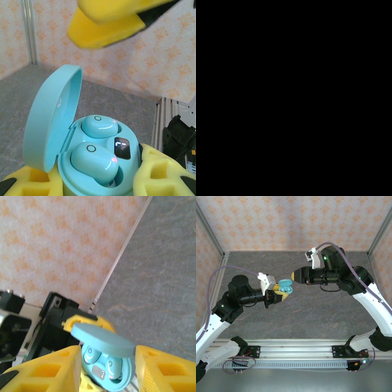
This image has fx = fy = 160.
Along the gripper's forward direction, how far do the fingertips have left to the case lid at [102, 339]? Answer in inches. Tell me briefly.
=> Still 1.0in.
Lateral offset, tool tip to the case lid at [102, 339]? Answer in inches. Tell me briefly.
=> Approximately 0.2in to the left.
